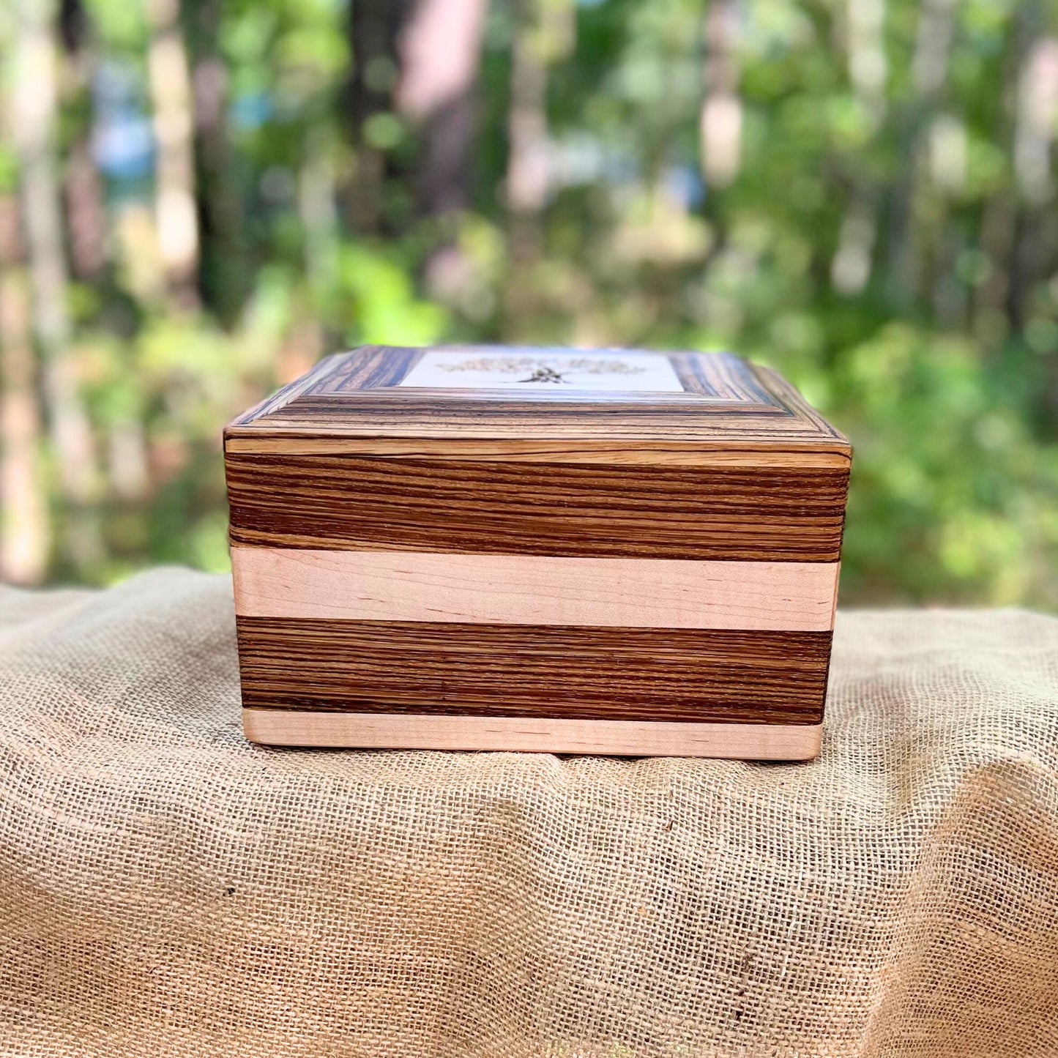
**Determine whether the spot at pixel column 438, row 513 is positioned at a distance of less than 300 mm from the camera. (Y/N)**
N

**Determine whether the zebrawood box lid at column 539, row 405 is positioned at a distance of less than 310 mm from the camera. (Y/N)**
N

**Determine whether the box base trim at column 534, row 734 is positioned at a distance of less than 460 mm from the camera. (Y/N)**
N

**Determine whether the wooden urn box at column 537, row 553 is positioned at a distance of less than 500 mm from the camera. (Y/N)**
N

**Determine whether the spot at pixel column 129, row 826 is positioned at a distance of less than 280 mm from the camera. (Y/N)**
N

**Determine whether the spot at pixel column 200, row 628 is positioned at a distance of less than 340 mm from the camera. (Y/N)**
N

